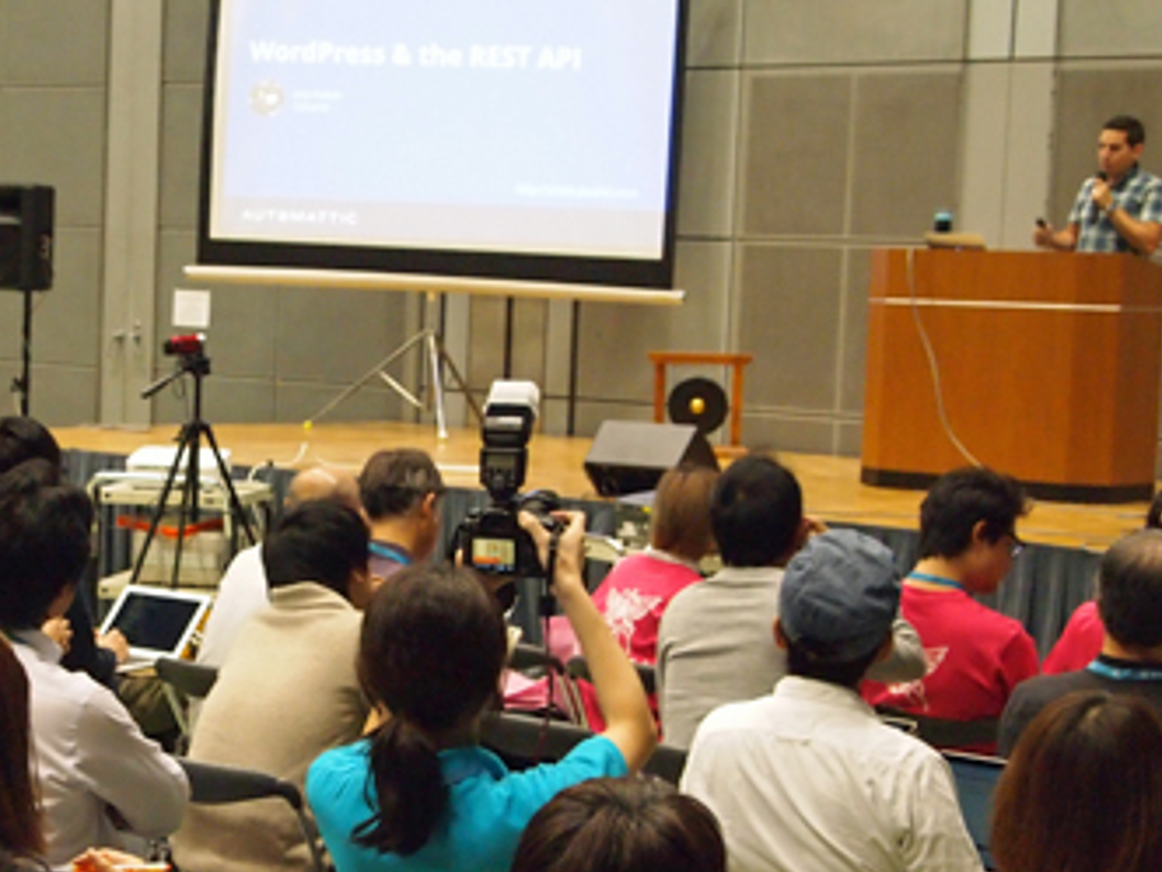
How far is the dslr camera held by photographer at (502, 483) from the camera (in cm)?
380.5
